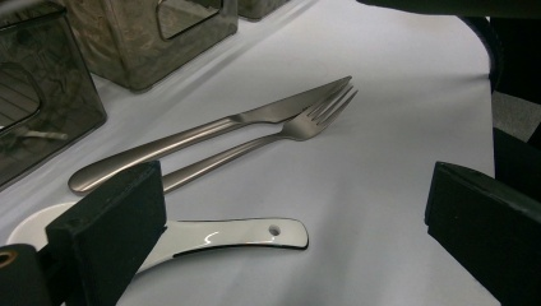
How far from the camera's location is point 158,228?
0.086m

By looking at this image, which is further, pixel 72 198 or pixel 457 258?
pixel 72 198

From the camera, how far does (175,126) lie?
203 millimetres

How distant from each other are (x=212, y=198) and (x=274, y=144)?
61mm

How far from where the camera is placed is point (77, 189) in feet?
0.518

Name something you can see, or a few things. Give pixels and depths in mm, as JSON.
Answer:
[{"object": "steel fork", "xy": [281, 133], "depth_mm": 204}, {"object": "steel knife", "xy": [209, 130], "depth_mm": 198}, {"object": "white spoon", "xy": [217, 233], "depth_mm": 149}]

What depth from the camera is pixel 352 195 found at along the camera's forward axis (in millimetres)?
174

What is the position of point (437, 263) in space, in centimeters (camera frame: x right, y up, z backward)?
(9.1, -6.0, -14.9)

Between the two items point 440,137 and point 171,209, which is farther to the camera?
point 440,137

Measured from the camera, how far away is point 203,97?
229mm

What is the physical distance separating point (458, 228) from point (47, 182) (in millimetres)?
204

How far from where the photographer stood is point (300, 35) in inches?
12.69

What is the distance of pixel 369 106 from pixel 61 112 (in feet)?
0.745

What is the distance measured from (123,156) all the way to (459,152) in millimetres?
241

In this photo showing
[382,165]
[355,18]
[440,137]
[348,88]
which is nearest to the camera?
[382,165]

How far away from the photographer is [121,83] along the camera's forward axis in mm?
222

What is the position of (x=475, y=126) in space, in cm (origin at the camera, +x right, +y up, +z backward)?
(17.5, 2.2, -23.3)

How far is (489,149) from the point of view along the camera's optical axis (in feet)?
0.704
